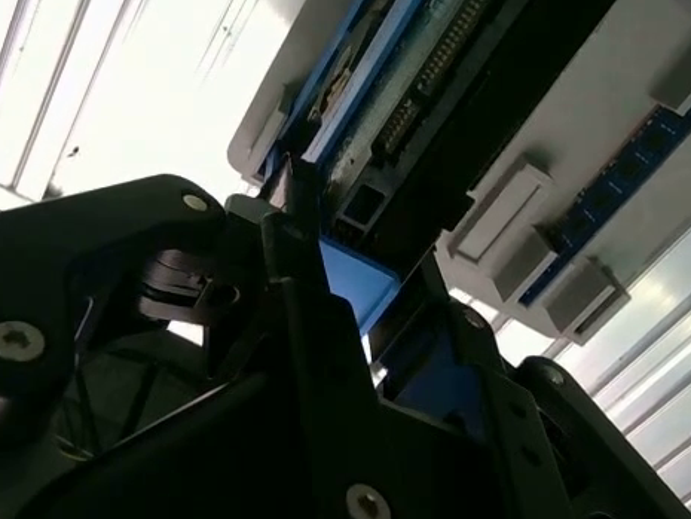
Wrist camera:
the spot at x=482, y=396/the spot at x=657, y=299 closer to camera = spot at x=482, y=396
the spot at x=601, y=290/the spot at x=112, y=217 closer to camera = spot at x=112, y=217
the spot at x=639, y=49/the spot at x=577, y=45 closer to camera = spot at x=577, y=45
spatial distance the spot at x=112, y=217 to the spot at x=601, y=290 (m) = 0.26
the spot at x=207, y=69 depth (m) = 0.26
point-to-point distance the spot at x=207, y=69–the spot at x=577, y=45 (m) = 0.19
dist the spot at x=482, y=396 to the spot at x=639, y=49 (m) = 0.22
